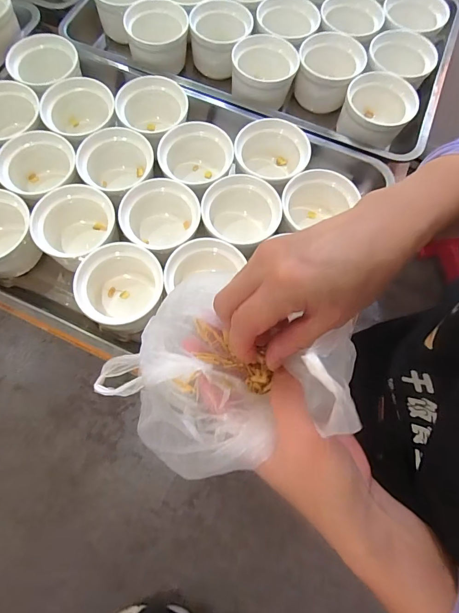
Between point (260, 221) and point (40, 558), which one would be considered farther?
point (40, 558)

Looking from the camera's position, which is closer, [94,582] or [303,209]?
[303,209]

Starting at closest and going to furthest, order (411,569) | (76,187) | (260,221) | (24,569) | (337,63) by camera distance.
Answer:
(411,569) < (76,187) < (260,221) < (337,63) < (24,569)

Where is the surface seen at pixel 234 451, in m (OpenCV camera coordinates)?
(0.002, 0.087, 0.227)

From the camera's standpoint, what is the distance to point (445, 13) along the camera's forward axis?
1.818ft

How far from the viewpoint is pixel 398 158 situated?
20.04 inches

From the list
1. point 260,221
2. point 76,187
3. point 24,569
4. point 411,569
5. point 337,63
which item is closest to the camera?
point 411,569

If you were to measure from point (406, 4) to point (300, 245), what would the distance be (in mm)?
622

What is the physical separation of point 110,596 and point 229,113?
1167 mm

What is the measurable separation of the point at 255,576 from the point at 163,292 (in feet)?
3.322

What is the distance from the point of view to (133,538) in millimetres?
1057

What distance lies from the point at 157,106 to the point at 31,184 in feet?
0.717

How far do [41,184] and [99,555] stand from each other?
3.267 feet

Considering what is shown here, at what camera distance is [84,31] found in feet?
2.010

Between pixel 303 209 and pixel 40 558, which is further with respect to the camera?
pixel 40 558

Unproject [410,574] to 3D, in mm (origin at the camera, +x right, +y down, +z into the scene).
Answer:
(103, 152, 225)

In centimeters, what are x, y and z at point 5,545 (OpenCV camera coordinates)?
(-58.8, 62.0, 95.6)

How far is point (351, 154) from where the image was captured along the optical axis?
0.507 meters

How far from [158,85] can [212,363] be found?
1.428ft

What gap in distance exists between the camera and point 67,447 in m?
1.074

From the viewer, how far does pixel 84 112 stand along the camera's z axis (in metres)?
0.511

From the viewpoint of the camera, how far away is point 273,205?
1.468 ft

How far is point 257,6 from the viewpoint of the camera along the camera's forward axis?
54.4cm
